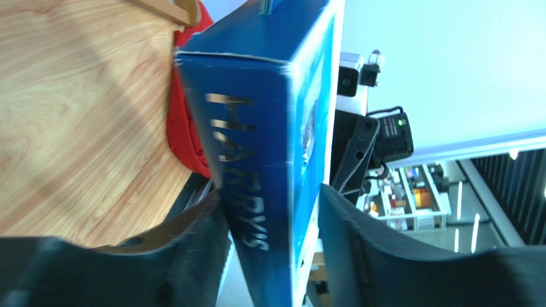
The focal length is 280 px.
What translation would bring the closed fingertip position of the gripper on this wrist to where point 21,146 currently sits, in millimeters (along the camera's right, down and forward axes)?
(-207, -27, 73)

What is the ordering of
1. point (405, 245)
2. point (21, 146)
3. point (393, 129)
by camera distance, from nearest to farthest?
point (405, 245)
point (21, 146)
point (393, 129)

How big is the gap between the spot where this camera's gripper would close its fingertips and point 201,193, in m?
0.328

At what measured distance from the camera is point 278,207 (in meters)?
0.104

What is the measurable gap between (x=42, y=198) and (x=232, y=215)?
0.698 ft

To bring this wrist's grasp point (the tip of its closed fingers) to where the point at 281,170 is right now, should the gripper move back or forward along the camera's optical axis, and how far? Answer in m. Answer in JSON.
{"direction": "back", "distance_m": 0.056}

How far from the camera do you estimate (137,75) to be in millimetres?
356

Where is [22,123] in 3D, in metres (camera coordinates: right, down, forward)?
(-0.210, -0.027, 0.226)

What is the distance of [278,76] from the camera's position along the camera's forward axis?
0.071m

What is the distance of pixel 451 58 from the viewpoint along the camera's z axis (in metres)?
0.587

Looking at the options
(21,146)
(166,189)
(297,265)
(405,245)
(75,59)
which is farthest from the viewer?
(166,189)

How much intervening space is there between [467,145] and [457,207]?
413.4 centimetres

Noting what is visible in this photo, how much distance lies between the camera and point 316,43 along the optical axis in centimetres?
8.8

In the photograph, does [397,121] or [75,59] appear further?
[397,121]

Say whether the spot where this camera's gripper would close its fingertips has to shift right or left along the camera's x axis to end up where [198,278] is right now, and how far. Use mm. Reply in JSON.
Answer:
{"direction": "left", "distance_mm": 28}

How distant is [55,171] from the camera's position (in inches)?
9.59

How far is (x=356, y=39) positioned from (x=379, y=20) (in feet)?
0.183

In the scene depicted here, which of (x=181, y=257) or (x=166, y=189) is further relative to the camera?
(x=166, y=189)

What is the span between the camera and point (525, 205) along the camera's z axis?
3.383 meters

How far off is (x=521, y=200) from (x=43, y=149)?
4606mm

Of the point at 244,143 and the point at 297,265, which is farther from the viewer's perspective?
the point at 297,265

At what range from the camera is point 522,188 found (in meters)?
3.401

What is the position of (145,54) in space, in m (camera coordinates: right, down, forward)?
(-0.181, -0.139, 0.378)

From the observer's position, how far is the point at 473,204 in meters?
4.071

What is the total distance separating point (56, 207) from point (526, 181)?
177.03 inches

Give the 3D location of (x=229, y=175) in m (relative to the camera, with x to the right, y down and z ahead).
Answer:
(-0.017, 0.007, 0.099)

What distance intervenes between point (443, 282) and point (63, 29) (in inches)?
14.23
